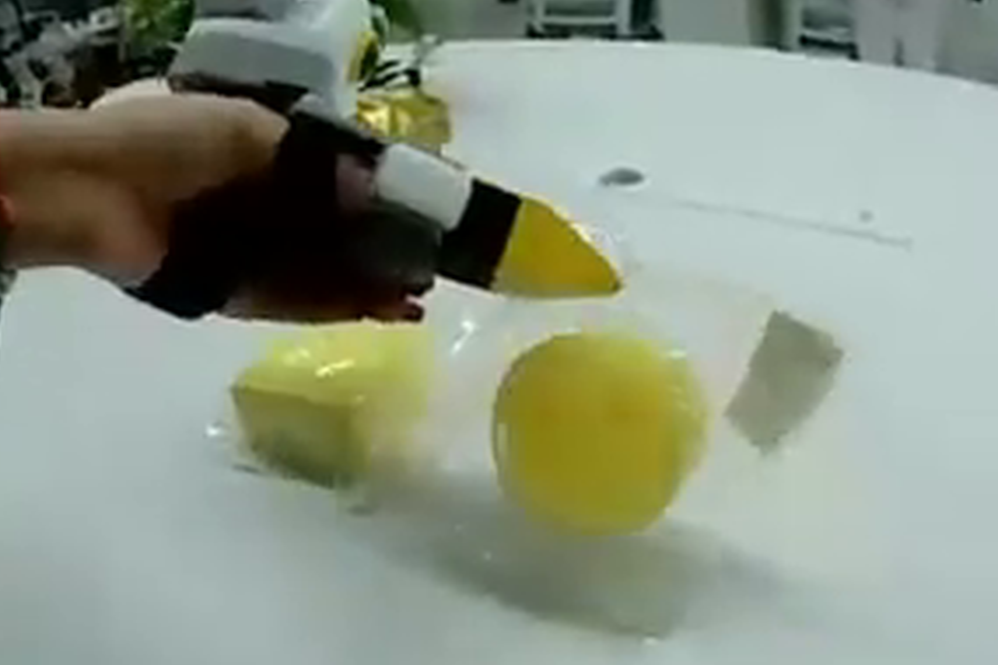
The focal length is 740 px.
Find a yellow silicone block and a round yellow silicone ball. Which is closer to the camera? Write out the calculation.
Yellow silicone block: pixel (327, 404), depth ≈ 34.8 cm
Round yellow silicone ball: pixel (600, 414), depth ≈ 26.9 cm
Comparison: 26.9 < 34.8
Answer: round yellow silicone ball
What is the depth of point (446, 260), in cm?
25.6
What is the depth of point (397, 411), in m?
0.370
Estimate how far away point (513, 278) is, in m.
0.259
